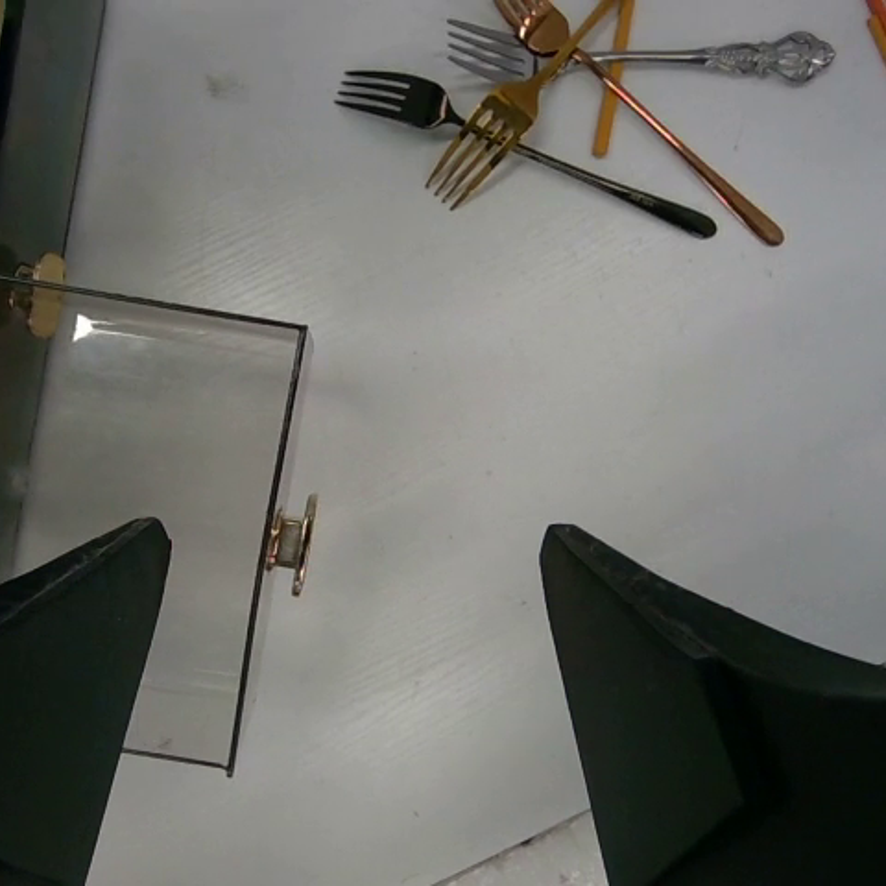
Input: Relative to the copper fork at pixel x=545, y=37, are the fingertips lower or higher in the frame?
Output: Lower.
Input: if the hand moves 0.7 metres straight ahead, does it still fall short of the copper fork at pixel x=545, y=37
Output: no
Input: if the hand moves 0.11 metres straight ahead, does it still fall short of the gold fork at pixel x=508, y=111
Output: yes
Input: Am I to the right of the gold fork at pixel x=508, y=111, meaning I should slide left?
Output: no
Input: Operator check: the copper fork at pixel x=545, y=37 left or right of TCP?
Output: Right.
